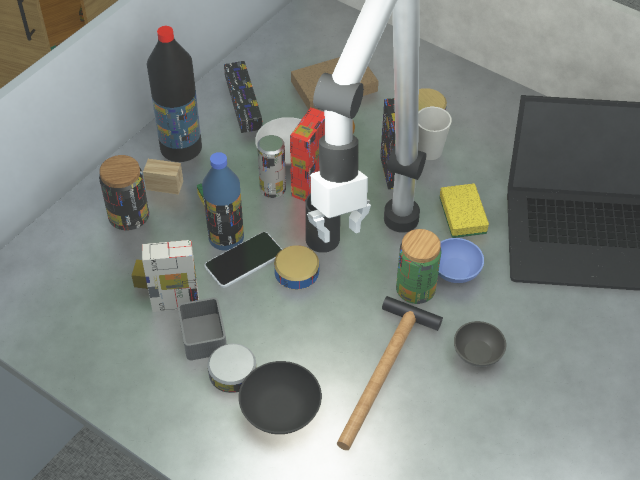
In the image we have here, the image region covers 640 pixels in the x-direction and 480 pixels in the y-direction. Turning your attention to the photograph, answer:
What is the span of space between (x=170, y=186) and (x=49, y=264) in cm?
28.5

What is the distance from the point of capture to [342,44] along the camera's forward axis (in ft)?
8.06

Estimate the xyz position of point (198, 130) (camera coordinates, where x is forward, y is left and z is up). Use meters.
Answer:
(2.194, 0.249, 0.224)

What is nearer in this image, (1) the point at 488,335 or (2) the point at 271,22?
(1) the point at 488,335

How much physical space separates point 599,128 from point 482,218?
283mm

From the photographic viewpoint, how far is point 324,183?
1.60 meters

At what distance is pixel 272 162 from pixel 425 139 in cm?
32.7

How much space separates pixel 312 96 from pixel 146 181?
16.19 inches

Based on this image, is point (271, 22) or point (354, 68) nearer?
point (354, 68)

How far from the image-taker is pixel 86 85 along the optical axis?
6.919 ft

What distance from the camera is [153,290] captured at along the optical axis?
1.93 m

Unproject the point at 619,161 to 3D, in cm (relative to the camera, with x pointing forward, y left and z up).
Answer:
(210.4, -58.8, 15.4)

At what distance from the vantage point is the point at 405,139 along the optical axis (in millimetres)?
1892

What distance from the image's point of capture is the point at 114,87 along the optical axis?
2188 mm

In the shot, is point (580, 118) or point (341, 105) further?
point (580, 118)

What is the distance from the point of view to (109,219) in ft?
6.88

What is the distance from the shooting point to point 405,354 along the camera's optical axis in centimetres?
192.4
